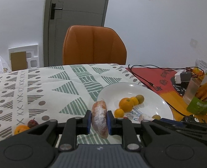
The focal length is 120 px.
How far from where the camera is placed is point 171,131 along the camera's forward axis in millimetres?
72

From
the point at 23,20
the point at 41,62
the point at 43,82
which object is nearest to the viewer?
the point at 43,82

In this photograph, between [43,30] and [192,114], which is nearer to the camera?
[192,114]

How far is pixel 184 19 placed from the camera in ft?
1.897

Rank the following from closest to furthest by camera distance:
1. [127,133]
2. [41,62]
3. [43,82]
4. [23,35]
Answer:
[127,133]
[43,82]
[23,35]
[41,62]

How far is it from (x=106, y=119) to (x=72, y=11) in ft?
5.299

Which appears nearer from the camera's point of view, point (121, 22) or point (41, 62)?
point (121, 22)

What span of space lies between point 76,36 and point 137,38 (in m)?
0.693

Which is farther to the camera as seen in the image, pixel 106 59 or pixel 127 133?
pixel 106 59

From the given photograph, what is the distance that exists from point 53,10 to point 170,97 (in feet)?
5.163

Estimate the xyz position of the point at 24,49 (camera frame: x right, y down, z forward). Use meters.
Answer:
(-1.062, -0.480, 1.239)

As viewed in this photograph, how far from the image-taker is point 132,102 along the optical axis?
0.919 feet

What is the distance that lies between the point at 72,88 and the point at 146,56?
35.00 inches

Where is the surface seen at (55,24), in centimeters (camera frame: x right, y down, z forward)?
(-63.6, -80.4, 129.6)

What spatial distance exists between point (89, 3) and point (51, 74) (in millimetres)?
1451

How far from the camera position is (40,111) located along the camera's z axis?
239 millimetres

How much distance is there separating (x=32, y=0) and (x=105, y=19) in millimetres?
1111

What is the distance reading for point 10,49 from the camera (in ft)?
3.655

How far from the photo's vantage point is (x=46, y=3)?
42.11 inches

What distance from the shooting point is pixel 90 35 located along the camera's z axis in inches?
28.58

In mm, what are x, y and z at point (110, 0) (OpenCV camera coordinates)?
(107, -1229, 1359)

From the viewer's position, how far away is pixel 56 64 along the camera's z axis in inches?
63.37

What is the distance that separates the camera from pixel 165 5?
2.254 feet
